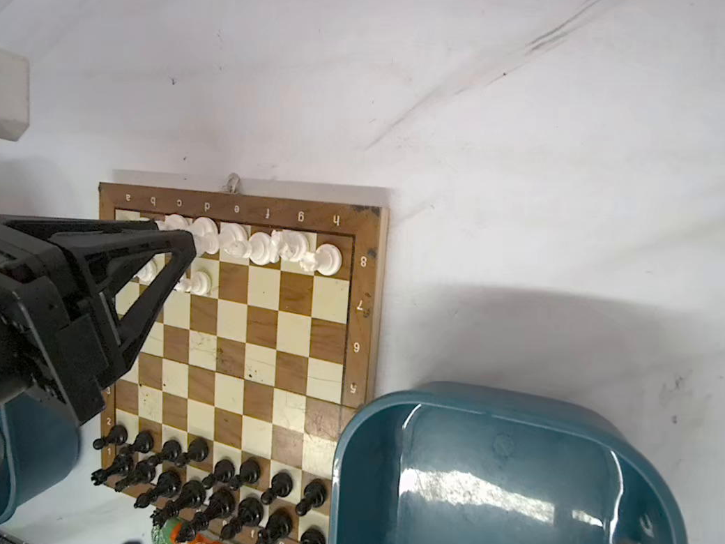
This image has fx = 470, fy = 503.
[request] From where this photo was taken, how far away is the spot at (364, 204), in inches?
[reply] 11.9
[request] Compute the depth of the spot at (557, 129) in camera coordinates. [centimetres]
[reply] 25.3
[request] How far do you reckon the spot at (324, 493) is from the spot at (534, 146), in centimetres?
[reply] 24.1
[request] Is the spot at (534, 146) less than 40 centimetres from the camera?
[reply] Yes
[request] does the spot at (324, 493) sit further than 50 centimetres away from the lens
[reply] No
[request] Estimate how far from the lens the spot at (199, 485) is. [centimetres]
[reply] 35.4
